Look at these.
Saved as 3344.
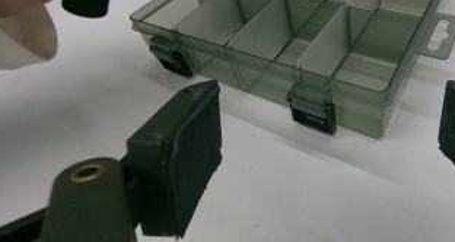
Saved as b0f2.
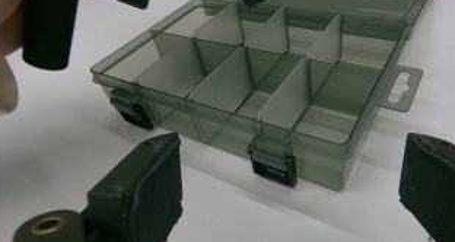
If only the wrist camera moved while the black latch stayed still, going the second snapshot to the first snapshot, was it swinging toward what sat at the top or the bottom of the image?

the bottom

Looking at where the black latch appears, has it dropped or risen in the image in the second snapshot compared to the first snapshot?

dropped

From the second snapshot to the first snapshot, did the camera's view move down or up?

down

